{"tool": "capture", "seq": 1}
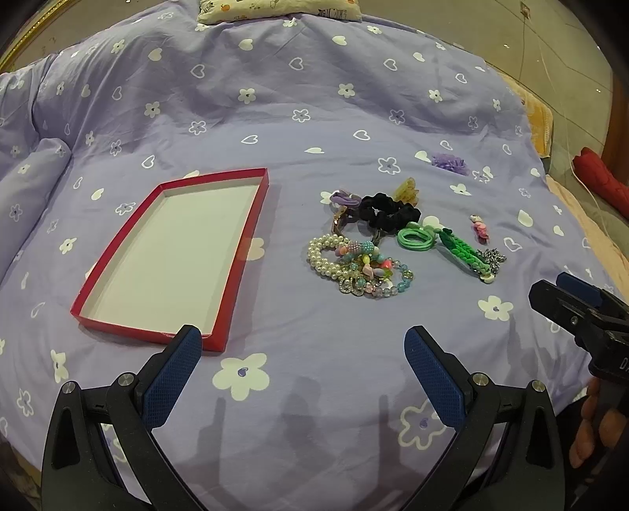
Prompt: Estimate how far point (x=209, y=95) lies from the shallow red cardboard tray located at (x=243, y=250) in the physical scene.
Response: It comes to 45.0 cm.

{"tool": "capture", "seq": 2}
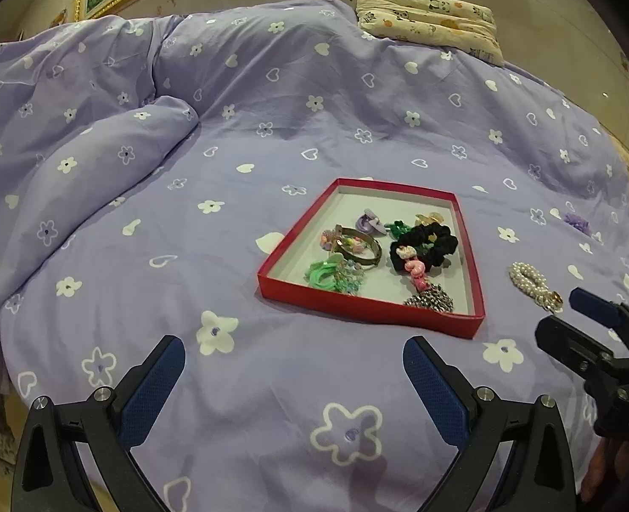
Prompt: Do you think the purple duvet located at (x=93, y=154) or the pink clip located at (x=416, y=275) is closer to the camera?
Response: The pink clip, it seems.

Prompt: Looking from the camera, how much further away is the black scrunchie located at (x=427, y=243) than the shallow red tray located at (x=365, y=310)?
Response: The black scrunchie located at (x=427, y=243) sits 8.0 cm further back.

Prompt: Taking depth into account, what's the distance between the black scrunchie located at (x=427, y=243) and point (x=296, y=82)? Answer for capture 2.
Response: Around 51.0 cm, point to point.

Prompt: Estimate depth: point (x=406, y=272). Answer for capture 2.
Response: Approximately 28.0 cm.

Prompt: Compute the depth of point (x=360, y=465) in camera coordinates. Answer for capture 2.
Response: Approximately 11.4 cm.

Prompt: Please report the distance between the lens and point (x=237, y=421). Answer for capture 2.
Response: 14.7 cm from the camera.

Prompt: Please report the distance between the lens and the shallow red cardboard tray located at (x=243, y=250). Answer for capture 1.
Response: 25.2 cm from the camera.

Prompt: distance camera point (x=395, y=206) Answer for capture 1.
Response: Looks like 30.4 cm.

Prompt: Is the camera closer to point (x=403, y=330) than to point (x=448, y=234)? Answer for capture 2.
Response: Yes

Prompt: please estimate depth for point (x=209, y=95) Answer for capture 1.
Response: Its depth is about 44.7 cm.

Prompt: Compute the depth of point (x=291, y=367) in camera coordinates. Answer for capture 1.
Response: Point (x=291, y=367) sits about 16.5 cm away.

